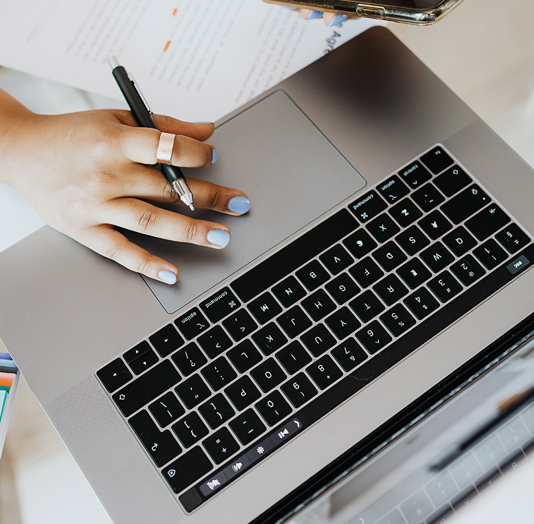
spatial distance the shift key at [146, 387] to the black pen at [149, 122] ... 178 mm
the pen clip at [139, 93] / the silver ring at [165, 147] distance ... 57 mm
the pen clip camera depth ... 558 mm
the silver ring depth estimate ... 526 mm
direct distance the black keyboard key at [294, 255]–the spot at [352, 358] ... 78 mm
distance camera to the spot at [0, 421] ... 534 mm
